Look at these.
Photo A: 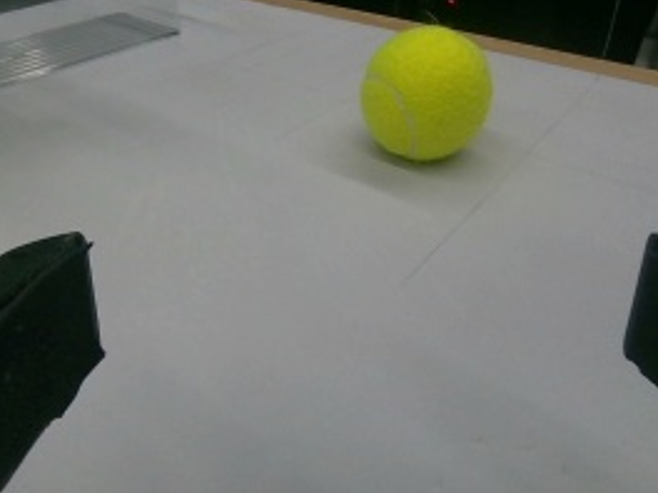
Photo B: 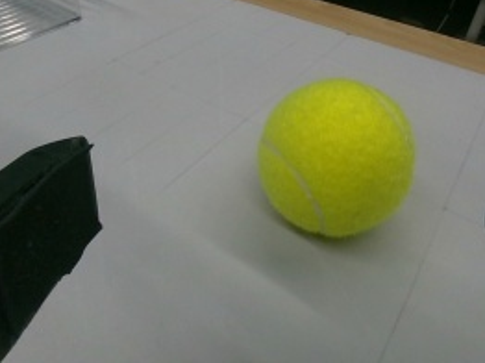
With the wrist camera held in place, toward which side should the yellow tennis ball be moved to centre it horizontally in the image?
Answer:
left
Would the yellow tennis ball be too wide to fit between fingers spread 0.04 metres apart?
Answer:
Yes
